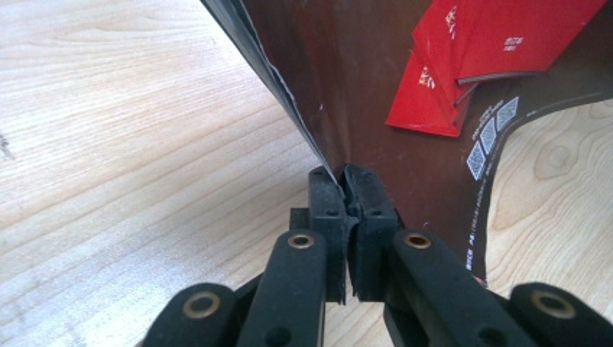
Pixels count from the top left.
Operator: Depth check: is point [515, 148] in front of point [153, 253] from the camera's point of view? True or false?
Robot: False
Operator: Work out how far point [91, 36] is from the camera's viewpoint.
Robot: 18.7 cm
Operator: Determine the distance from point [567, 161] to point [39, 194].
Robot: 30.4 cm
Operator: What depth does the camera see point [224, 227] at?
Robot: 14.7 cm
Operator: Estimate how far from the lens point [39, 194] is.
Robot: 13.7 cm
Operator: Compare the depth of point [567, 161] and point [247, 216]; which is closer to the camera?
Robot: Point [247, 216]
